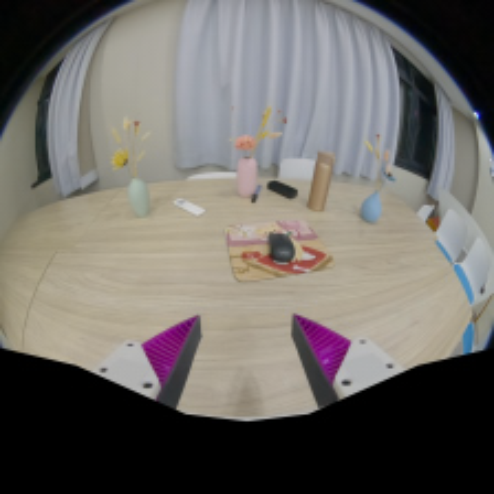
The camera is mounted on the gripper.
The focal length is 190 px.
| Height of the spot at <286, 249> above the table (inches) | 1.2 |
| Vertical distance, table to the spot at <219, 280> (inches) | 0.0 |
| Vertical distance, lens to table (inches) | 12.7 |
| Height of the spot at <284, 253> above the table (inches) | 1.1 |
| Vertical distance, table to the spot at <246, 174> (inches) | 3.8 |
